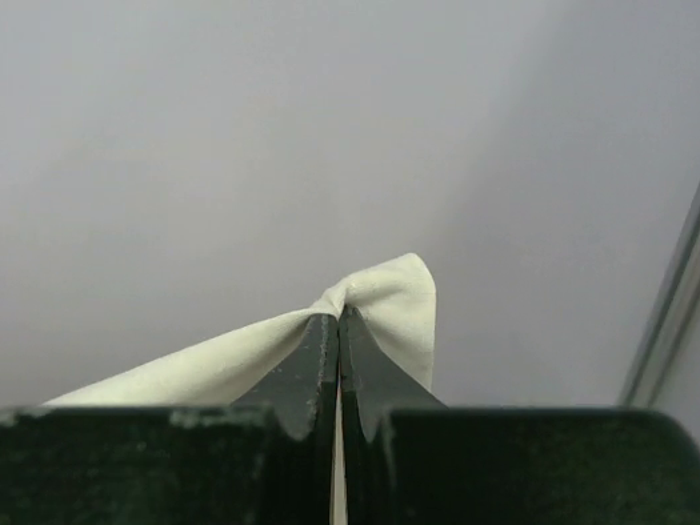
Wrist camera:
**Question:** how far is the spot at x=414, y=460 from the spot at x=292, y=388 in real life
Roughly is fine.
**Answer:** 6 centimetres

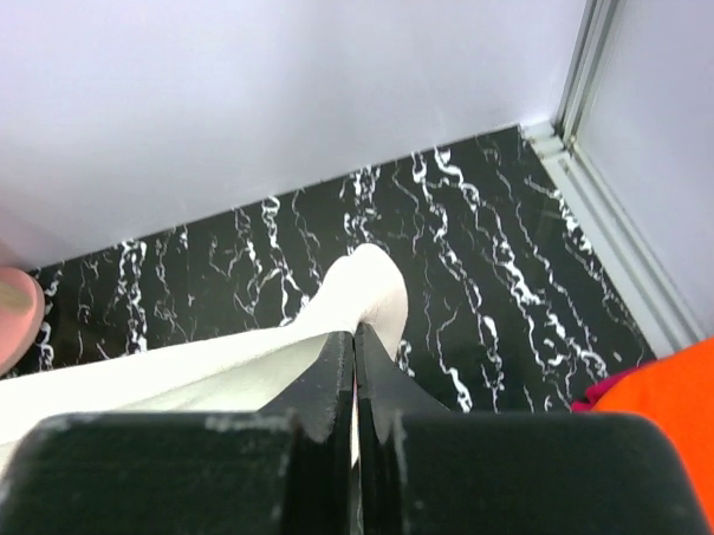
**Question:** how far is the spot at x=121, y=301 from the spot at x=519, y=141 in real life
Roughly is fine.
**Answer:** 60 centimetres

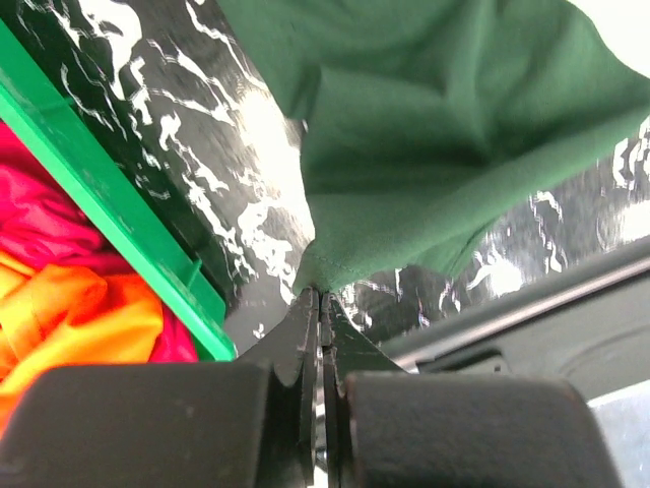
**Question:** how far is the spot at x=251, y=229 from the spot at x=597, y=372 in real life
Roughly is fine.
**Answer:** 34 centimetres

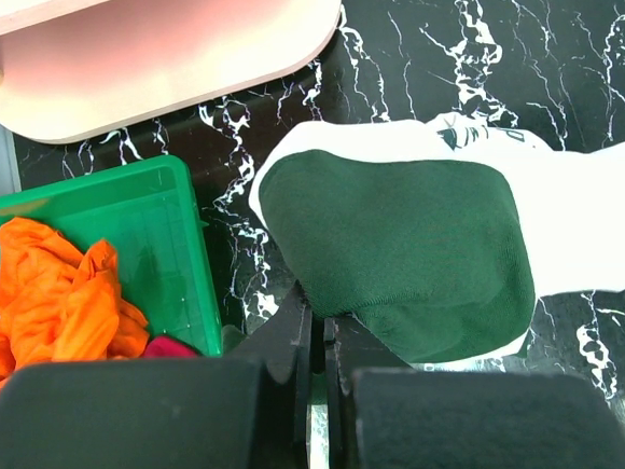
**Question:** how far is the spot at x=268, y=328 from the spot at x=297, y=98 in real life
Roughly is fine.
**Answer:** 39 centimetres

